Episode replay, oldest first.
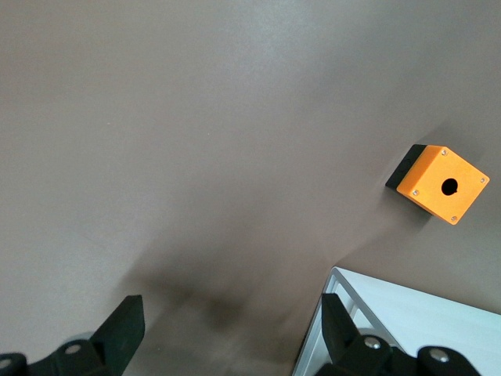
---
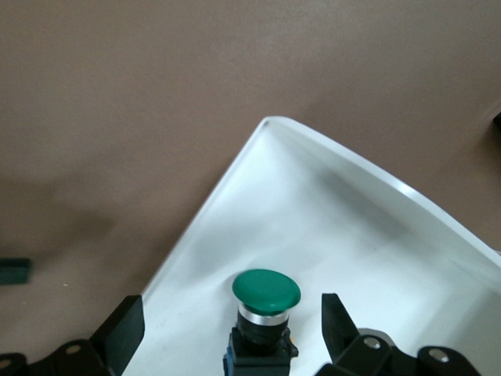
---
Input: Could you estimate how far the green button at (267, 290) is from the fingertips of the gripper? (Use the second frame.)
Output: Measured at the fingertips, my distance to the green button at (267, 290) is 20 mm.
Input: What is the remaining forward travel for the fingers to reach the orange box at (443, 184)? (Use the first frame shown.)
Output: Measured along the approach axis, the fingertips are short of the orange box at (443, 184) by 214 mm.
